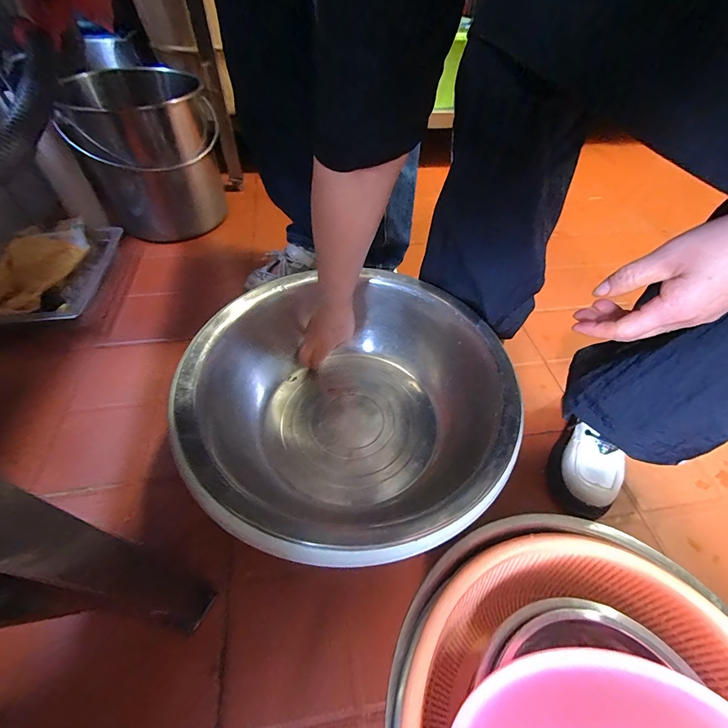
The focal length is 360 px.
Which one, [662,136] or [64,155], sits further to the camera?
[64,155]

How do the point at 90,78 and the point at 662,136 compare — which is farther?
the point at 90,78

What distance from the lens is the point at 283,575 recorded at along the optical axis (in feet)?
1.54

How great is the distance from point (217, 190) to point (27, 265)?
1.548 feet

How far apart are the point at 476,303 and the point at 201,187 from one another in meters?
0.77

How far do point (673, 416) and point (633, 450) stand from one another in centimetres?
9.0

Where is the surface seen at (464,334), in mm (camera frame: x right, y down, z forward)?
(151, -44, 534)

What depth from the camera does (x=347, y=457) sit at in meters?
0.53

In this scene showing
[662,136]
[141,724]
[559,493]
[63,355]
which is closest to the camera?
[662,136]

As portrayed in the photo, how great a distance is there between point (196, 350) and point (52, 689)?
38.0 cm

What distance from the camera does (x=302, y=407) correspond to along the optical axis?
569 mm

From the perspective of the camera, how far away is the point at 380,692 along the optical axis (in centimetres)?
39.4

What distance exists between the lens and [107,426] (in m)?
0.59

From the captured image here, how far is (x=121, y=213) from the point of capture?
83.4cm

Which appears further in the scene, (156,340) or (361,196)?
(156,340)

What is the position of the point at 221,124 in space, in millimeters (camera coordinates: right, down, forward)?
(-376, -634, 944)

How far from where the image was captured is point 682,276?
0.24 metres

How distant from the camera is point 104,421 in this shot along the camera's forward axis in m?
0.60

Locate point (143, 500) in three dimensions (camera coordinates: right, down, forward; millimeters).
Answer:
(-314, 195, 510)

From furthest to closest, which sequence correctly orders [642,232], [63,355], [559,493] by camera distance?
[642,232]
[63,355]
[559,493]

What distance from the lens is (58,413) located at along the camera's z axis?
59.4cm

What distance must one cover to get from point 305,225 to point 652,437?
67.3 cm

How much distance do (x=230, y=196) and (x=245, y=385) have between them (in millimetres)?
766
